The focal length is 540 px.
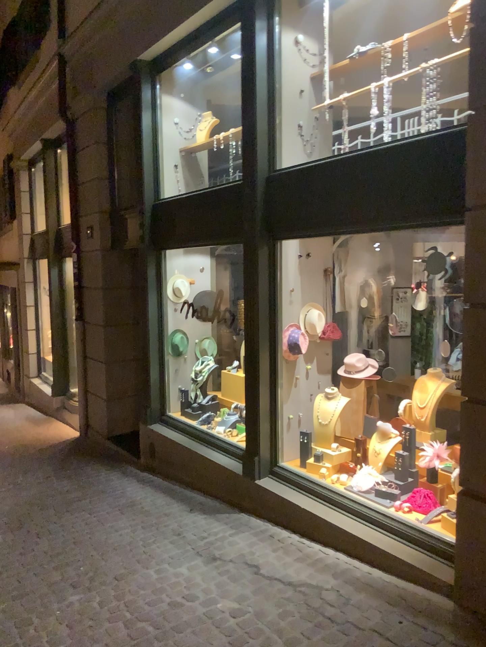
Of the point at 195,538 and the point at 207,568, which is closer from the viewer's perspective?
the point at 207,568

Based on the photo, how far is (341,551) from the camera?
342 centimetres

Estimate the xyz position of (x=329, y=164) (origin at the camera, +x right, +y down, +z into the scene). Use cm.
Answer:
(58, -102, 361)

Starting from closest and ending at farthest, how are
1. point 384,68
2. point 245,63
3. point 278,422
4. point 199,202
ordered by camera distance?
point 384,68 < point 245,63 < point 278,422 < point 199,202

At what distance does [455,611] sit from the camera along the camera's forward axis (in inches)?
108

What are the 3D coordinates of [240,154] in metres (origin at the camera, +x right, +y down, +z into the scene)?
(-0.01, -1.26, 4.18)

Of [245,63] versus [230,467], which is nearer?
[245,63]

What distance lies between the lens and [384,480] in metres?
3.81

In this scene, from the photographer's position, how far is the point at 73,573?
343 centimetres

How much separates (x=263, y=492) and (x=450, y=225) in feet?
7.93

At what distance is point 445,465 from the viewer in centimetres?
386

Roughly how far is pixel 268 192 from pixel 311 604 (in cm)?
276

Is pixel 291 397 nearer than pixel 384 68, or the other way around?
pixel 384 68

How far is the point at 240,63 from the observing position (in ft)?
13.4

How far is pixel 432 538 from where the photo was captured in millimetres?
3195

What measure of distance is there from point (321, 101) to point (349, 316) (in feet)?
5.81

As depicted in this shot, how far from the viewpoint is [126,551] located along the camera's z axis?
3701 millimetres

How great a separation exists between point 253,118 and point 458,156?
5.76ft

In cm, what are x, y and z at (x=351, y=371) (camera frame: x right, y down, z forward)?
(91, 46, 448)

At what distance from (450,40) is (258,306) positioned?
218cm

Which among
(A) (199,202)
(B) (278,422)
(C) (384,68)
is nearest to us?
(C) (384,68)

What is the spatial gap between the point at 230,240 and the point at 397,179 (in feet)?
6.20

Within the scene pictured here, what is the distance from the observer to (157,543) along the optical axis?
378cm
